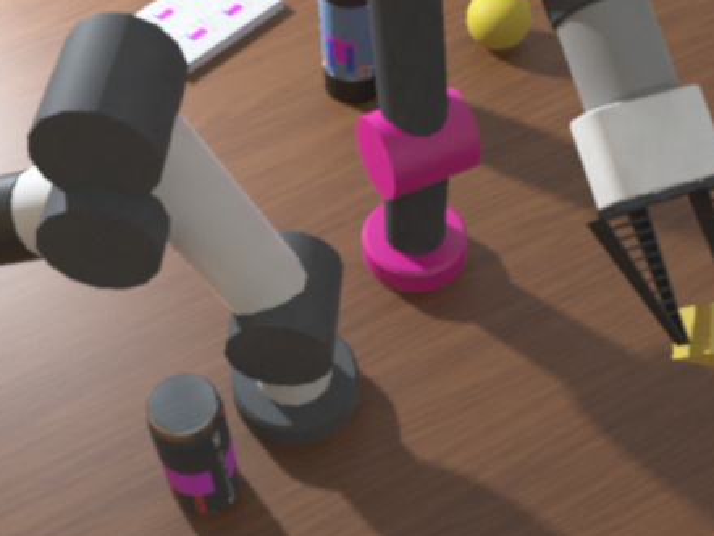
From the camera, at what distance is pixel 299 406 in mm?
998

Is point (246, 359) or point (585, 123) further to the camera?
point (246, 359)

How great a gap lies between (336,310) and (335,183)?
0.326m

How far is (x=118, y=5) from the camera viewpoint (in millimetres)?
1440

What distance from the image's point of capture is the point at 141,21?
74.9 cm

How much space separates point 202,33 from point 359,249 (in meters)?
0.416

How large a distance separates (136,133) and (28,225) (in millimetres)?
154

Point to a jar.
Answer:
[193, 443]

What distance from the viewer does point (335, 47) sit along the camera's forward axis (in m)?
1.238

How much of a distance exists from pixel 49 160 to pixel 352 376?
40.2 cm

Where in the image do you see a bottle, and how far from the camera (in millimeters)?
[346, 2], 1178 millimeters

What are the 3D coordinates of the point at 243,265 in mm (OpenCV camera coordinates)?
(-92, -2, 842)

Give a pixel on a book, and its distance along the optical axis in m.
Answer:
(212, 12), 1.398 m

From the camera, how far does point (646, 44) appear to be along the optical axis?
0.645 meters

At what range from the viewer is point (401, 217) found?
41.82 inches

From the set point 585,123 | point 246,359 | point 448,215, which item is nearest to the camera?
point 585,123

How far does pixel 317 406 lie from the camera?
997 millimetres

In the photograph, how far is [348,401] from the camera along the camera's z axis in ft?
3.291

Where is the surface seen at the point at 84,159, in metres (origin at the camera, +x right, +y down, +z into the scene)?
(-0.191, -0.076, 0.723)
